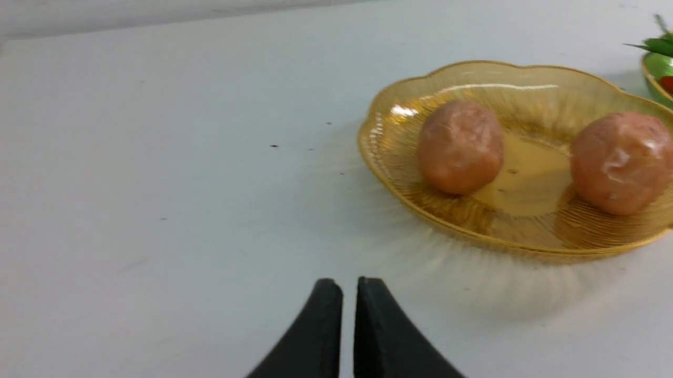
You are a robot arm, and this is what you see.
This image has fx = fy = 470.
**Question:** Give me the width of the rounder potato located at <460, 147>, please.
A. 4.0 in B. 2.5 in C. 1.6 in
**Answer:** B

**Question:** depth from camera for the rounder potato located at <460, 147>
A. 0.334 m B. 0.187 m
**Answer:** A

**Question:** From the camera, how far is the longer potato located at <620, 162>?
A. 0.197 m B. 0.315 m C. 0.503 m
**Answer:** B

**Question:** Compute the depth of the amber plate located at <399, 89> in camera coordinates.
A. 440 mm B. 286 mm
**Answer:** A

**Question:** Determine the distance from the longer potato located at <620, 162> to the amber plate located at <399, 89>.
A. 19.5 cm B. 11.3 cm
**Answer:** A

